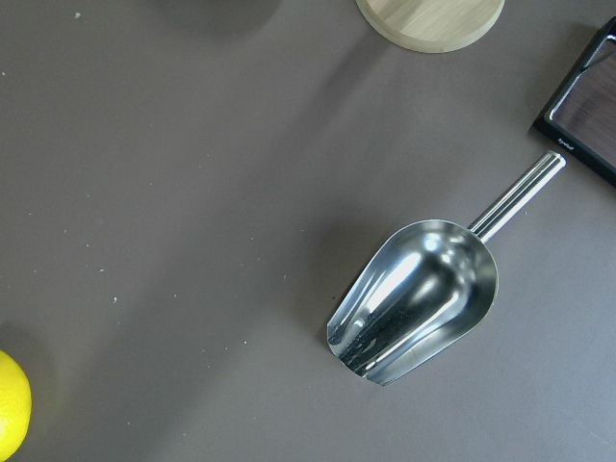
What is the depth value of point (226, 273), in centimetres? 37.8
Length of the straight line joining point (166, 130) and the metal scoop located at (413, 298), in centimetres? 25.6
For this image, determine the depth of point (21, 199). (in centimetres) 37.4
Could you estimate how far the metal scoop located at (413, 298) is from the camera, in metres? 0.365
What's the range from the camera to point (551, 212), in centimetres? 40.4
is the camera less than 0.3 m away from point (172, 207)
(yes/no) No
